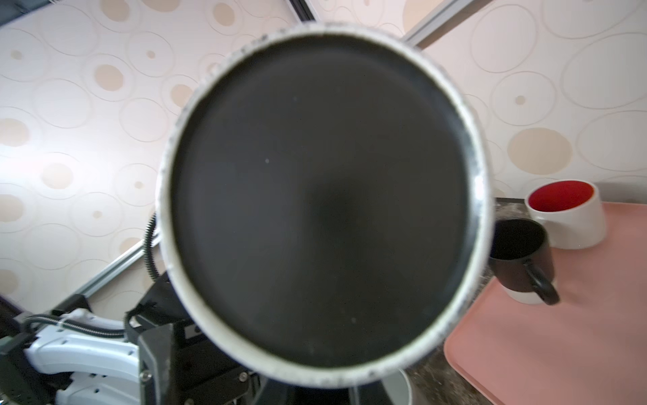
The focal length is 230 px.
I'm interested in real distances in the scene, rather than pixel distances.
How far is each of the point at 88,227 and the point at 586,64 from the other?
3.403ft

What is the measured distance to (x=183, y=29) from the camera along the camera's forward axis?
60.9 cm

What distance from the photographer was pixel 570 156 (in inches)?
16.93

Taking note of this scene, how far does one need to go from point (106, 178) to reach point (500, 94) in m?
0.920

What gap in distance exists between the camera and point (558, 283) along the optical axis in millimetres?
352

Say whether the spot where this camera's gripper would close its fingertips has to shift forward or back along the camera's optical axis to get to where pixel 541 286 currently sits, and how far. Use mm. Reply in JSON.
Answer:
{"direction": "forward", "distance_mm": 196}

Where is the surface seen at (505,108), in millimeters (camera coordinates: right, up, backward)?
(376, 178, -466)

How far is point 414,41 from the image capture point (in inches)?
19.20

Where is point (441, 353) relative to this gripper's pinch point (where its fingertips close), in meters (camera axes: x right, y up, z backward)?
(0.195, -0.185, -0.277)

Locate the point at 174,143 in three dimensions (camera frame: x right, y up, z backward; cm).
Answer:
(-4.0, 1.4, -6.1)

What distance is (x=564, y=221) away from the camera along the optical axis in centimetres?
35.2

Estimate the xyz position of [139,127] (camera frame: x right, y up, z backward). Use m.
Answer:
(-0.476, 0.176, -0.584)

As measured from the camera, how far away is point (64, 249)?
542mm

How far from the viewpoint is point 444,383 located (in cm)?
6.0

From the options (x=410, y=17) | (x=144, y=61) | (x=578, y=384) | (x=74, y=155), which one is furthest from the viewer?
(x=144, y=61)

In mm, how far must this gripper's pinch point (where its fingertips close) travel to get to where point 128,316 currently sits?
232

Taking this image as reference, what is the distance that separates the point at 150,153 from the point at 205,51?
0.302 metres

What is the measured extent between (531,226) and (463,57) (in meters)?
0.337

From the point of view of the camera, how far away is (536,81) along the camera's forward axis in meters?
0.403

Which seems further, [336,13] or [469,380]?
[336,13]

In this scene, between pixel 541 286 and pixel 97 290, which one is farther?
pixel 97 290

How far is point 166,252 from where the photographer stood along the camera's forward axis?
2.29 inches

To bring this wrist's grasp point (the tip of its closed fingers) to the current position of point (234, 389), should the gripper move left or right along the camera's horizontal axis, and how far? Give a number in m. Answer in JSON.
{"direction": "left", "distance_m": 0.068}

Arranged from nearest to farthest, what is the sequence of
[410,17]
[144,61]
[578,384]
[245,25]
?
[578,384] → [410,17] → [144,61] → [245,25]

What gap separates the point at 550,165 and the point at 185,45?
915 millimetres

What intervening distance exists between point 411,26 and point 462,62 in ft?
0.444

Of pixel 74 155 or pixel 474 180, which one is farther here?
pixel 74 155
